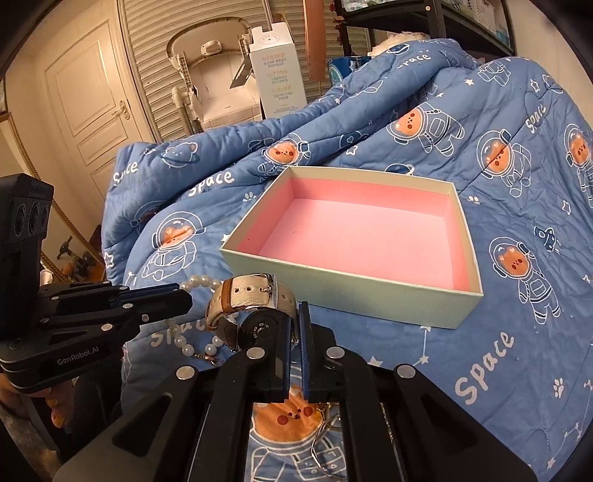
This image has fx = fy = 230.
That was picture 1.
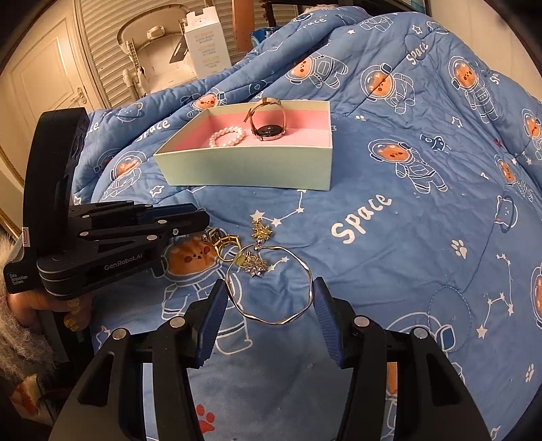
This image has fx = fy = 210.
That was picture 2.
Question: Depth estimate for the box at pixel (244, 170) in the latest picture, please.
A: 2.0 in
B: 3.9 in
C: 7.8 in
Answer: C

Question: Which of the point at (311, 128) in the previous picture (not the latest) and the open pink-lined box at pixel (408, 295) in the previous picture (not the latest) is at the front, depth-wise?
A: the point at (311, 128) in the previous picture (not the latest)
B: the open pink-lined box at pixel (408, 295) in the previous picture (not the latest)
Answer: B

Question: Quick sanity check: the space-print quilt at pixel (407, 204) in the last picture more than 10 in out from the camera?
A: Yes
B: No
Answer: B

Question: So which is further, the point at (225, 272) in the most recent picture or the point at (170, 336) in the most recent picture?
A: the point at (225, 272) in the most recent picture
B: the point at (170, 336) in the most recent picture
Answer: A

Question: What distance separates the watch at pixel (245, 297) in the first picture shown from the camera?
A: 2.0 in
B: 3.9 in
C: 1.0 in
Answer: B

